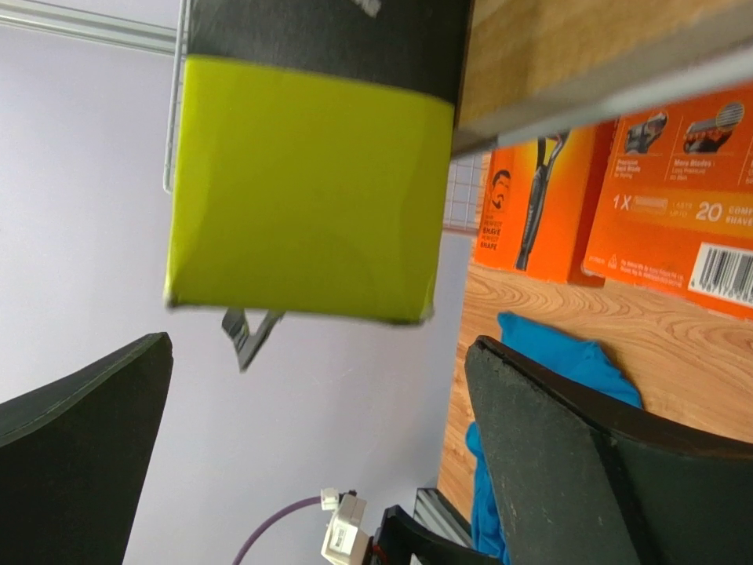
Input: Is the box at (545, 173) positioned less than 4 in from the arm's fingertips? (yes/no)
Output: No
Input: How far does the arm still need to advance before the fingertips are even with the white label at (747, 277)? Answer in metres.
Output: 0.030 m
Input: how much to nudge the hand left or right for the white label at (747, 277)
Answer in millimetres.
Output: Right 150 mm
